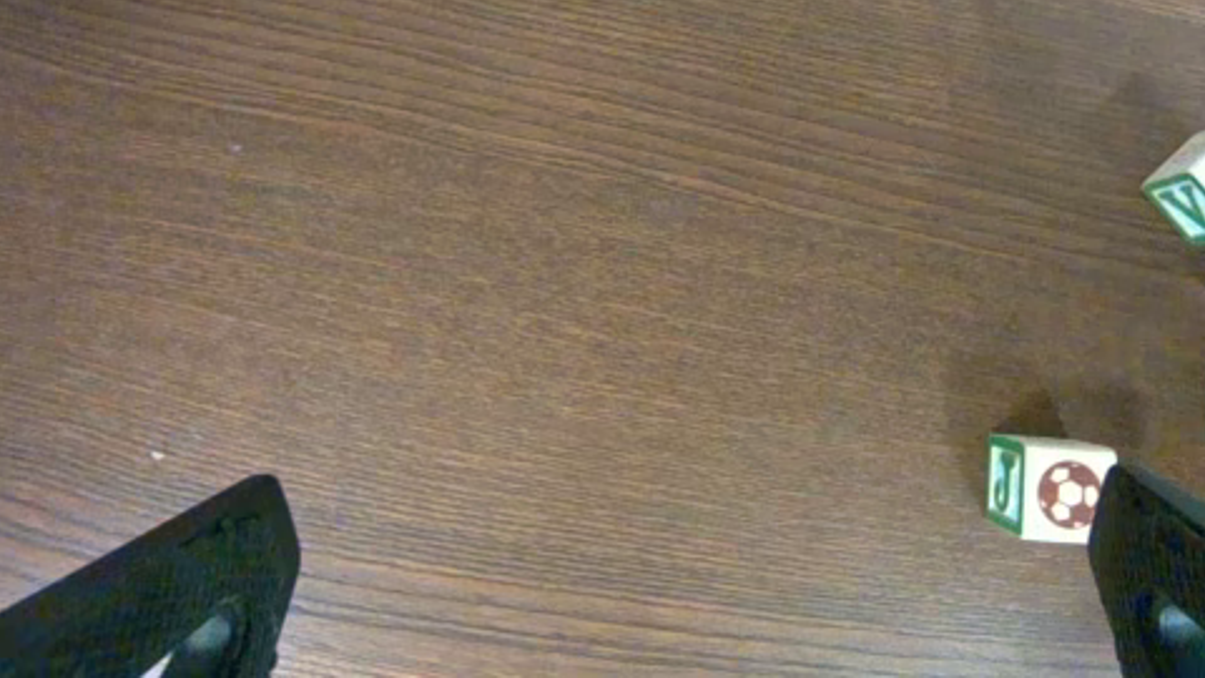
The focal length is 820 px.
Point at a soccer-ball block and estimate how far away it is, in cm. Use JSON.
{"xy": [1045, 473], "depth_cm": 25.9}
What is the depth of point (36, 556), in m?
0.268
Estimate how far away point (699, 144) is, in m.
0.300
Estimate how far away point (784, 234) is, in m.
0.296
